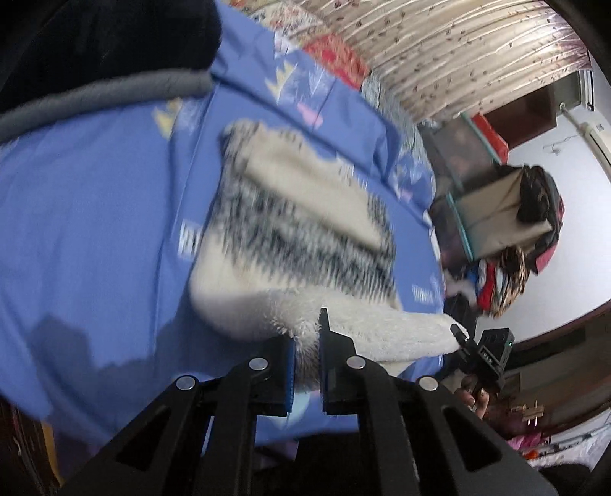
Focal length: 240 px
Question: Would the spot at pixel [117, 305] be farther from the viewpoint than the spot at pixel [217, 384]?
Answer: yes

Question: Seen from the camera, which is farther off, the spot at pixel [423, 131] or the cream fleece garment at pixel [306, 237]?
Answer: the spot at pixel [423, 131]

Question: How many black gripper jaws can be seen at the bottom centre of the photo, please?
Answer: There are two black gripper jaws at the bottom centre.

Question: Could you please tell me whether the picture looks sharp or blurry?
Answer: Somewhat blurry

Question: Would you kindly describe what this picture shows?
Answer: A black gripper reaches toward a cream and dark-patterned fluffy garment on a bed with a blue sheet, while another dark gripper holds its sleeve-like end on the right and the rest of the room is visible behind.

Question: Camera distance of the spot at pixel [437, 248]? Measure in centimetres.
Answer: 95.4 cm

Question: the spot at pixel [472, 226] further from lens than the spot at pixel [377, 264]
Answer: yes

